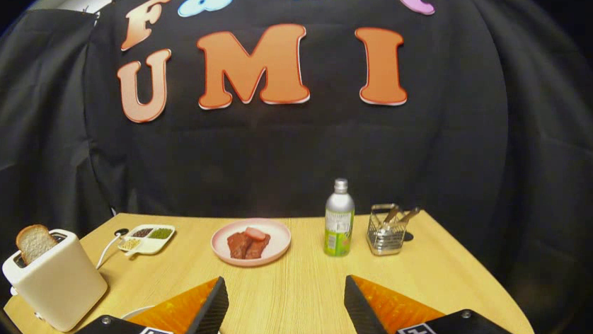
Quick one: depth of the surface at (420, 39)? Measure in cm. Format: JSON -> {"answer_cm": 59.4}
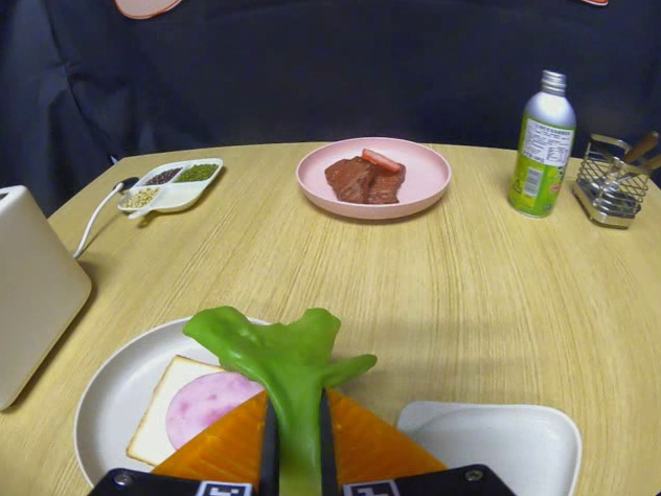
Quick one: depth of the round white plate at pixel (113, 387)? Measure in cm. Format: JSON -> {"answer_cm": 20.6}
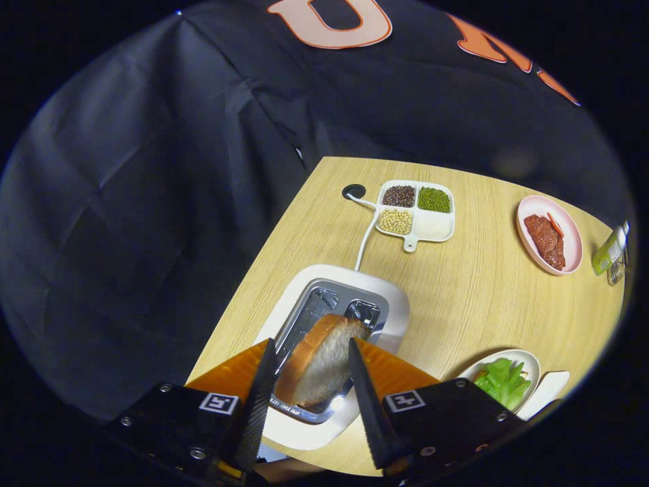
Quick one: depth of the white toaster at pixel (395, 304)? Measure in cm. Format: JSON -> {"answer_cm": 17.6}
